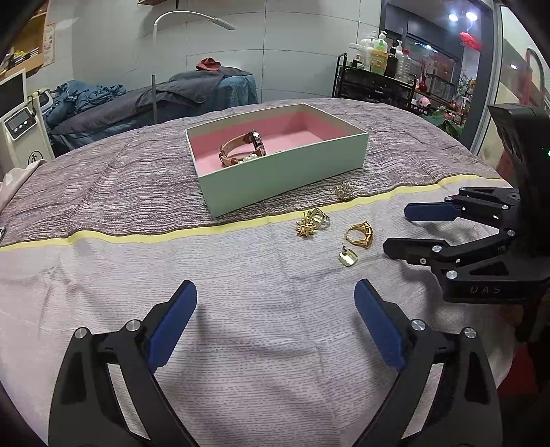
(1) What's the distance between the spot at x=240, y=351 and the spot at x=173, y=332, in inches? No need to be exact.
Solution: 2 inches
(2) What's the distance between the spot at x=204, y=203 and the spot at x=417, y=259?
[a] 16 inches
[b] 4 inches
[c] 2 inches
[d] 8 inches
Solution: d
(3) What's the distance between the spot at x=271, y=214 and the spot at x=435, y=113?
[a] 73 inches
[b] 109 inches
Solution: b
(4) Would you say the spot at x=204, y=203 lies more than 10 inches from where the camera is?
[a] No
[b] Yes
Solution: a
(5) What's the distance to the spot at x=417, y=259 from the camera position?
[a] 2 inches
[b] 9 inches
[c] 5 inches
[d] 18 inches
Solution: c
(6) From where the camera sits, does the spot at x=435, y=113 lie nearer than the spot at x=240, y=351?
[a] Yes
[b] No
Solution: b
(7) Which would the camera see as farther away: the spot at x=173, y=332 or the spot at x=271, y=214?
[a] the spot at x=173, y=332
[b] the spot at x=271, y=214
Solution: b
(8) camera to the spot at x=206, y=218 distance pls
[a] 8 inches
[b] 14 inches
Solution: a
